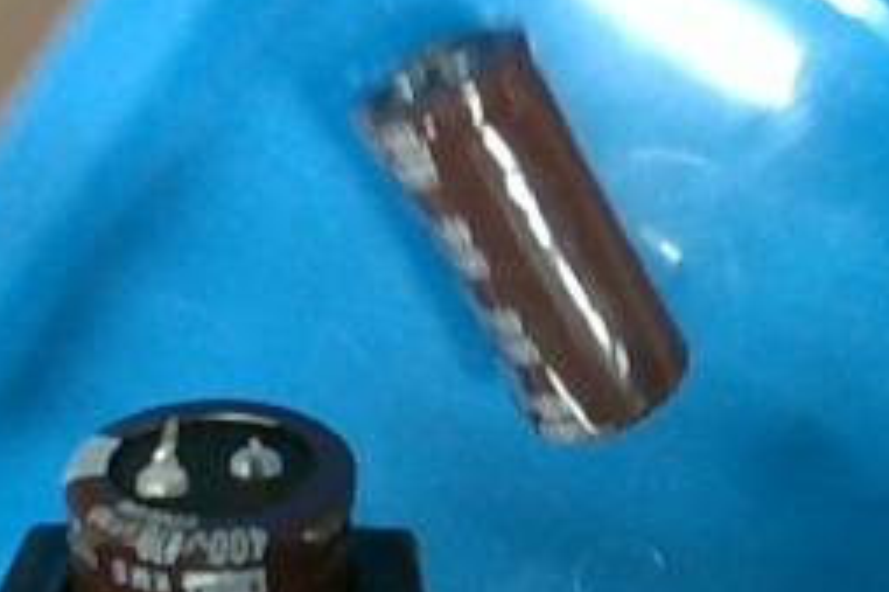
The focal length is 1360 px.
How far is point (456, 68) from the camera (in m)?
0.197
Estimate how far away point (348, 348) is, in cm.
23.1
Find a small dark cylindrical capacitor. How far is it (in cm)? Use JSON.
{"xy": [467, 124], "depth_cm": 19.5}
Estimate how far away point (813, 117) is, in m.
0.226
